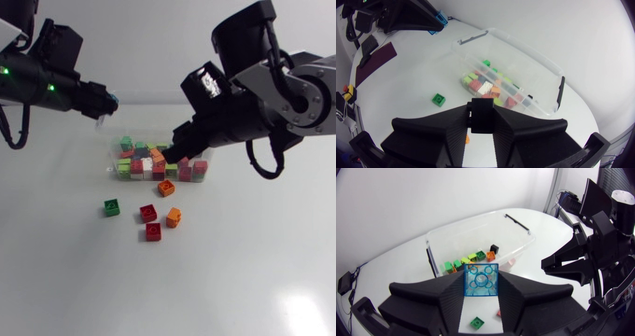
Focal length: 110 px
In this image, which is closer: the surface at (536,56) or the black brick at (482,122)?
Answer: the black brick at (482,122)
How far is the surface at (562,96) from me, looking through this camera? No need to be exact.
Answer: ~41 cm
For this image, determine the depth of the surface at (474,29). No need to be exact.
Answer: ~71 cm
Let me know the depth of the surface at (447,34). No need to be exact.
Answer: ~62 cm
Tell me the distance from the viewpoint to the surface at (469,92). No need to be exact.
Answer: ~36 cm
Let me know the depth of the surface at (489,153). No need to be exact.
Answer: ~24 cm
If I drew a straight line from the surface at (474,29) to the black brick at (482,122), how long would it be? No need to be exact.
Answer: ~74 cm
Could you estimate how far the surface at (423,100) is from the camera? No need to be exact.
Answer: ~32 cm
